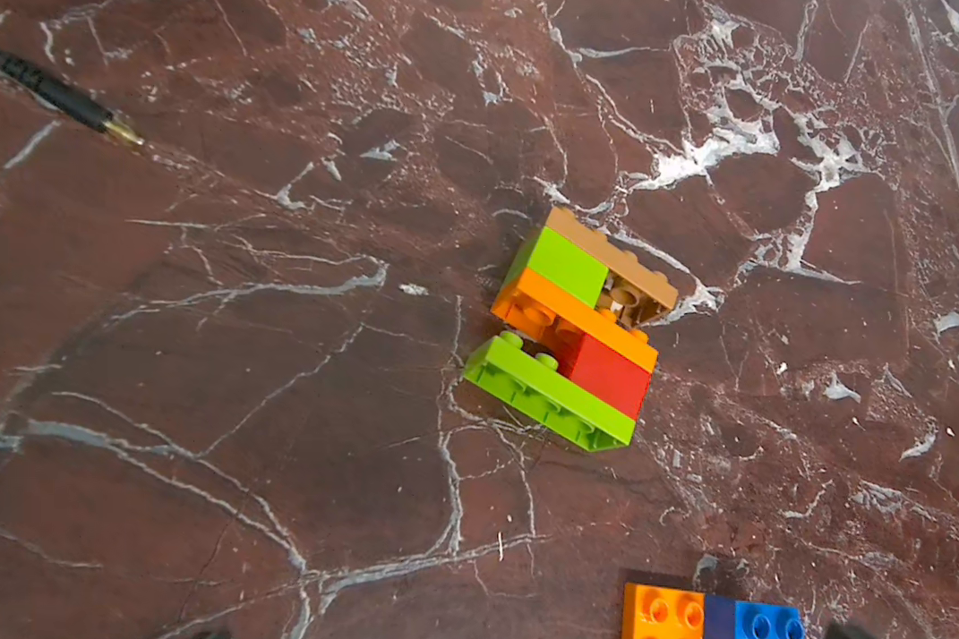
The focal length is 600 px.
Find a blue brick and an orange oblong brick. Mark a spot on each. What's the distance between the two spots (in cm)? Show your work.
Blue brick: pixel (757, 634), depth ≈ 22.9 cm
Orange oblong brick: pixel (536, 305), depth ≈ 23.9 cm
Gap across the image ≈ 14.4 cm
Depth gap = 23.9 - 22.9 = 1.0 cm
Straight-line distance = √(gap across the image² + depth gap²) = √(14.4² + 1.0²) = 14.4 cm
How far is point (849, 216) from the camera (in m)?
0.359
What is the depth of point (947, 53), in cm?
45.3
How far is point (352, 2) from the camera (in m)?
0.264
